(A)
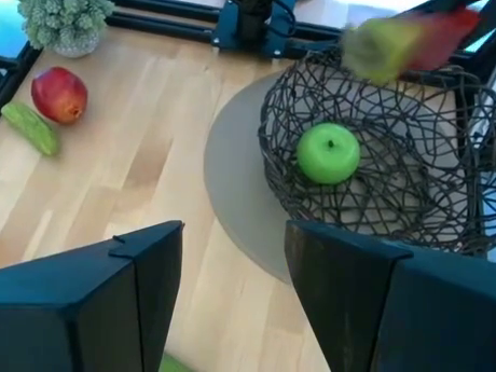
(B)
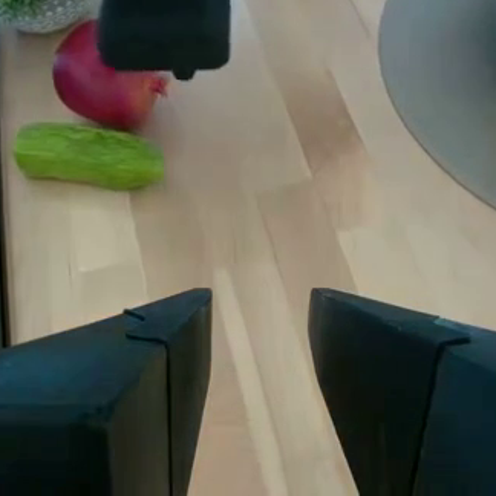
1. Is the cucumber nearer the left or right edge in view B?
Left.
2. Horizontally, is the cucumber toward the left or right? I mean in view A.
Left.
